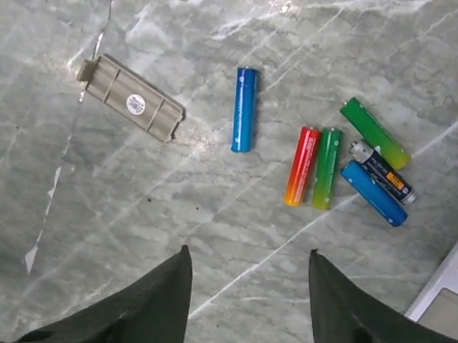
Question: The small grey battery cover — how long is it?
Answer: about 61 millimeters

Question: Do you know how wide the small grey battery cover is?
Answer: about 24 millimeters

Question: In this picture, how far from the camera is the small grey battery cover?
Answer: about 225 millimeters

Question: What distance is the blue battery @ (247,76) from the camera at?
Answer: about 204 millimeters

